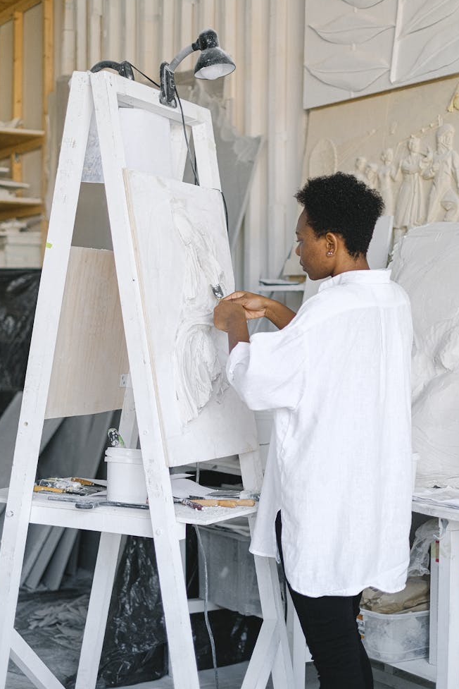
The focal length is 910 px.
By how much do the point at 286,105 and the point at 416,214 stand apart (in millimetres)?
946

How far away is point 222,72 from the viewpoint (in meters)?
2.29

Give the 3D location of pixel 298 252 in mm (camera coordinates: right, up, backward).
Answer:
(160, 215, -2121)

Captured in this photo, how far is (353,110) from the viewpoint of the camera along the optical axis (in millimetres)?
3319

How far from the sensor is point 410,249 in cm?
293

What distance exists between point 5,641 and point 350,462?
93 centimetres

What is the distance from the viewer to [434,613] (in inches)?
98.5

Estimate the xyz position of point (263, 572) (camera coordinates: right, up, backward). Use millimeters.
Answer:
(89, -595, -2350)

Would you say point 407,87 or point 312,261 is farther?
point 407,87

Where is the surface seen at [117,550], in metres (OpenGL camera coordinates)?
(-0.31, -0.57, -2.51)

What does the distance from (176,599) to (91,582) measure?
7.97 ft

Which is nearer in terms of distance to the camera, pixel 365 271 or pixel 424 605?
pixel 365 271

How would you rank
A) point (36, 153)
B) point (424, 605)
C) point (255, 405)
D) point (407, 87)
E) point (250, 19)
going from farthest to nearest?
point (36, 153), point (250, 19), point (407, 87), point (424, 605), point (255, 405)

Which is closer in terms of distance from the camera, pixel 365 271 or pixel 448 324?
pixel 365 271

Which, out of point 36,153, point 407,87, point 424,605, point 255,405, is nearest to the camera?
point 255,405

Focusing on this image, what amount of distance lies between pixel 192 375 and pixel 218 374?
12 centimetres

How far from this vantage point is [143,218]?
6.87 feet

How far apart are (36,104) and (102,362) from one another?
3399 mm

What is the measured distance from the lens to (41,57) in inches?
209

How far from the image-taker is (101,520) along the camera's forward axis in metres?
2.09

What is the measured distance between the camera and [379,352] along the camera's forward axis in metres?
1.97

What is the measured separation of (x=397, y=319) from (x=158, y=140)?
2.53 ft

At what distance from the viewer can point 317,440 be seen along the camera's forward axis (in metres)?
1.92
